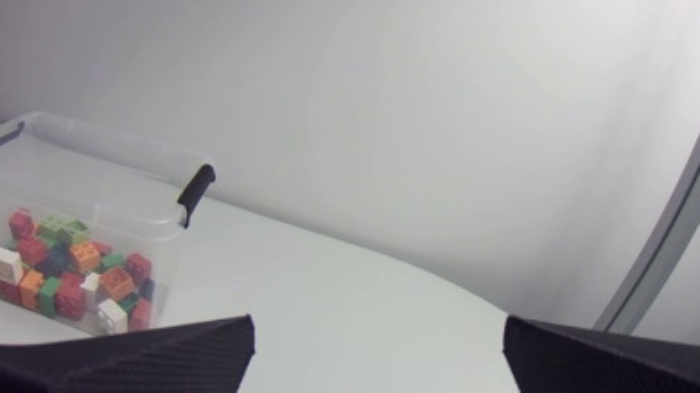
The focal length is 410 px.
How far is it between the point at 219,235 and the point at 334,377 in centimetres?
32.1

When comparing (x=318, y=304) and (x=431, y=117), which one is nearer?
(x=318, y=304)

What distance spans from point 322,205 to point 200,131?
0.903 feet

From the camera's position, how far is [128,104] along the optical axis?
71.7 centimetres

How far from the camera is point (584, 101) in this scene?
26.83 inches

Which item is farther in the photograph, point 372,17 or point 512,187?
point 512,187

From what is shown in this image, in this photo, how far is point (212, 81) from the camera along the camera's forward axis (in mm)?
702

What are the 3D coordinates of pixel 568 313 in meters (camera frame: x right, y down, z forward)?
(0.519, 0.276, 0.849)

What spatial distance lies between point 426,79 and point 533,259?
0.44 m

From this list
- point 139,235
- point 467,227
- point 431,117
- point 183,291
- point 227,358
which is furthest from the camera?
point 467,227

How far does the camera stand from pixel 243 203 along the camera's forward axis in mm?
782

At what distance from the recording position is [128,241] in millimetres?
313

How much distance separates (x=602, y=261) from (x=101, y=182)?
972 millimetres

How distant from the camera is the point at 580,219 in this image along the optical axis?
30.18 inches

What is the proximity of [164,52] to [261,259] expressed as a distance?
430mm

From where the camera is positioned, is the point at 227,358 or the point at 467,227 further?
the point at 467,227

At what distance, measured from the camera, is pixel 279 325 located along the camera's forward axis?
0.50 metres

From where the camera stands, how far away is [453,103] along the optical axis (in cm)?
70.1

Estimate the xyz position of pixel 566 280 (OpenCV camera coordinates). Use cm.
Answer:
(48.8, 18.8, 81.9)

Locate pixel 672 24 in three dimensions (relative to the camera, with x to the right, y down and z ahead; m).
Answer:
(0.662, -0.381, 0.602)

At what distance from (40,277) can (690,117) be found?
1163 millimetres

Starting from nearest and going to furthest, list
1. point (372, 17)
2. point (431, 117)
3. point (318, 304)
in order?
1. point (318, 304)
2. point (372, 17)
3. point (431, 117)

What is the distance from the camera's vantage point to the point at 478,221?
778 mm
